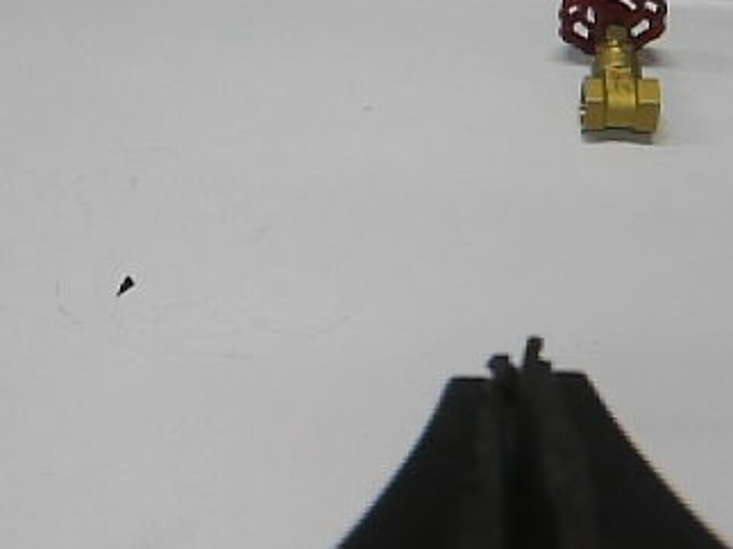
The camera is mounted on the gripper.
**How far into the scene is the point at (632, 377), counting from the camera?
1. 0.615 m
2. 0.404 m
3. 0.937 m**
2. 0.404 m

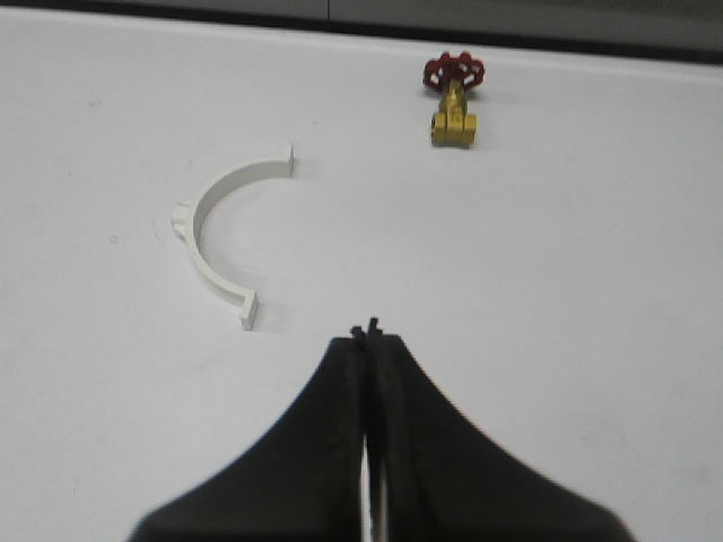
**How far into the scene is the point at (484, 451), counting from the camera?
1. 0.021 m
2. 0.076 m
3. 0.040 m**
2. 0.076 m

